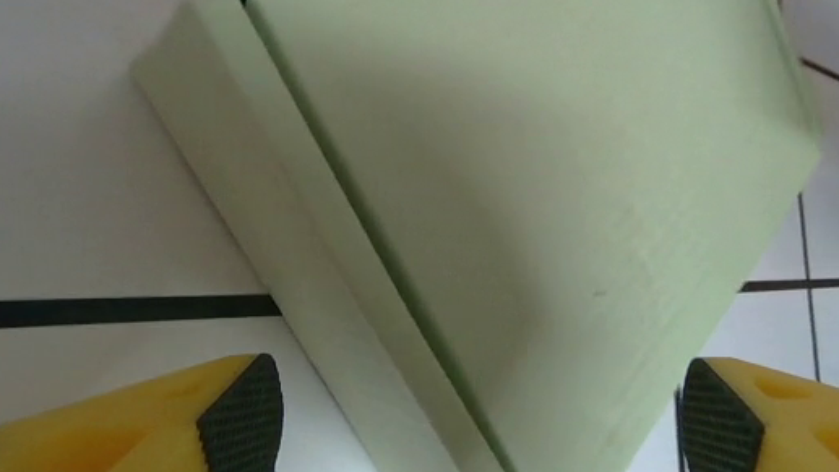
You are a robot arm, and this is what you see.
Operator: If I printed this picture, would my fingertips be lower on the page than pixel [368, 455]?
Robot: nope
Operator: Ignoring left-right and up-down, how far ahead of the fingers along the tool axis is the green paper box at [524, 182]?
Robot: about 2.7 cm
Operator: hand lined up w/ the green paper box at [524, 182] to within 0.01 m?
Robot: nope
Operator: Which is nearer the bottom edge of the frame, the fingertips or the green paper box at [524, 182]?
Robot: the fingertips
